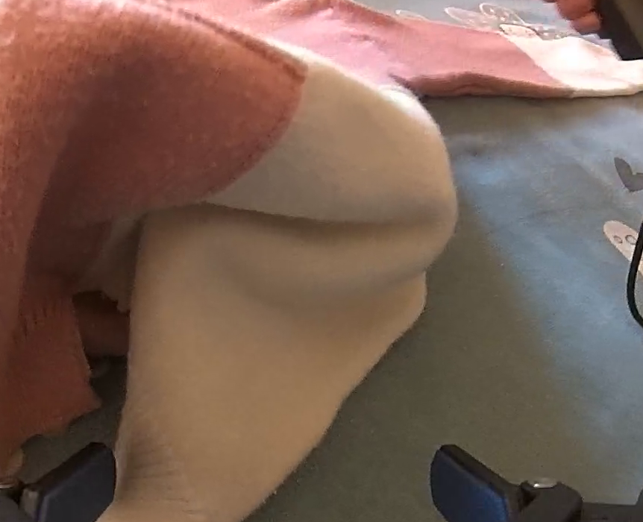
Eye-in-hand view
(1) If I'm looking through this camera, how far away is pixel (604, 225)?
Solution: 315 millimetres
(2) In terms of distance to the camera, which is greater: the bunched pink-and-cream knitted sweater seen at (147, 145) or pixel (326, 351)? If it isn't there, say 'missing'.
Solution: pixel (326, 351)
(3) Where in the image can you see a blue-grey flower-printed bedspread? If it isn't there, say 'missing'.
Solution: (542, 279)
